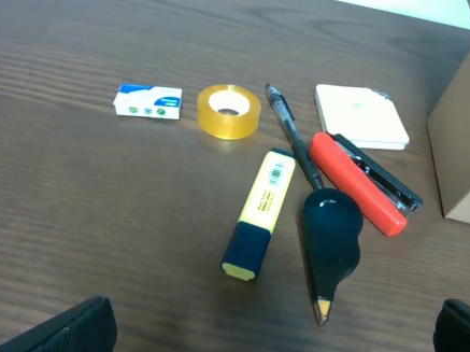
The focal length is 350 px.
Query: Sweeping your gaze from the left side of the picture, which of the yellow tape roll or the white eraser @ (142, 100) would you notice earlier?
Result: the white eraser
Query: Would tapping the white eraser from the left move it closer to the middle of the image?
Result: yes
